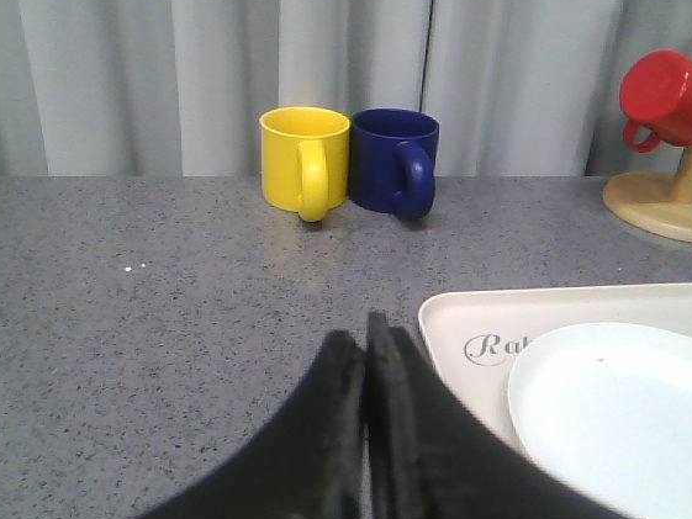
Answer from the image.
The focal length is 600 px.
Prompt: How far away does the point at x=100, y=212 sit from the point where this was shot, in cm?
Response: 57.8 cm

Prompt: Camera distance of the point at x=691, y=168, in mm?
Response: 599 mm

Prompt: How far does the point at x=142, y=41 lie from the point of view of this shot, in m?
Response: 0.610 m

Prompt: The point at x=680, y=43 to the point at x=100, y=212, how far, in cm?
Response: 62.1 cm

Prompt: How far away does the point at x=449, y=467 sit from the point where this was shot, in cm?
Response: 7.1 cm

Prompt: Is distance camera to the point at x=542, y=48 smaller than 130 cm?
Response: Yes

